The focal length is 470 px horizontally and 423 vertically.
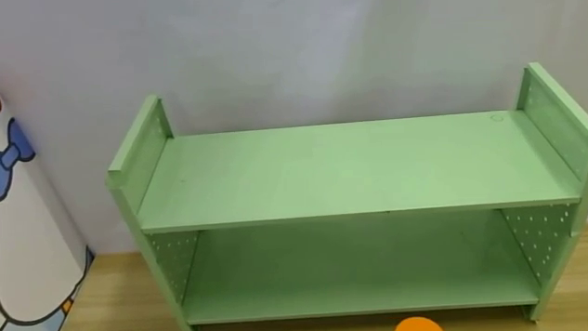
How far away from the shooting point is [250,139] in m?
0.680

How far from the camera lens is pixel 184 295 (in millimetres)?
698

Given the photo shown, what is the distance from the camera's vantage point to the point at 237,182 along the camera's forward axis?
1.904ft

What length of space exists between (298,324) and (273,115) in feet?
1.132

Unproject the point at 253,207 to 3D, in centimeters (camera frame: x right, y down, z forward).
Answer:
(-4.6, 5.3, 53.9)

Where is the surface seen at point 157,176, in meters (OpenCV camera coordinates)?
(-0.174, 0.015, 0.610)

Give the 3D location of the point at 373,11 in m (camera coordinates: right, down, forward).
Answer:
(0.105, -0.225, 0.617)

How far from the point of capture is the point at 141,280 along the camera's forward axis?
835 millimetres

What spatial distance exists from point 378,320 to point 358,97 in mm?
373

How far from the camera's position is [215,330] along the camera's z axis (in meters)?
0.711

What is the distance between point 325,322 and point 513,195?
1.196 feet

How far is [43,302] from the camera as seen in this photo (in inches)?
28.73

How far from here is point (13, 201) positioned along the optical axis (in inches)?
26.71

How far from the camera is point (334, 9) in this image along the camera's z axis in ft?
1.993

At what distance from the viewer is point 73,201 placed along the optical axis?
2.676 feet

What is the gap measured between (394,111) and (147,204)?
378 mm
